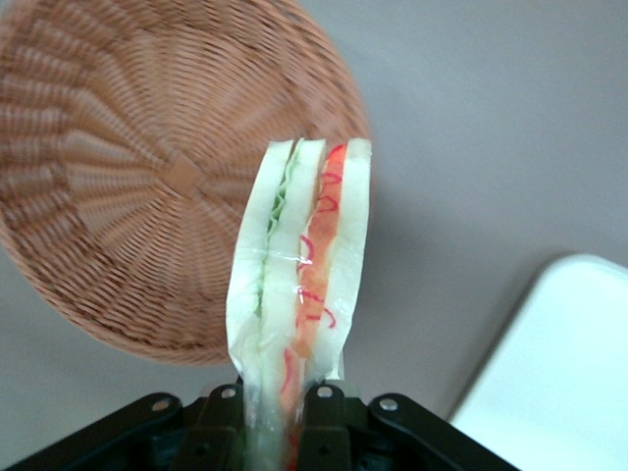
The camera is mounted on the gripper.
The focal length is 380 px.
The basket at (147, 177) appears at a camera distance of 32 centimeters.
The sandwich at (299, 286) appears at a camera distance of 13 centimeters.
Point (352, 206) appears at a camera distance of 14 centimeters.
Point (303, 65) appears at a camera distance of 25 centimeters.
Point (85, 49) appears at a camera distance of 28 centimeters.
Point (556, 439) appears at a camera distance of 35 centimeters.
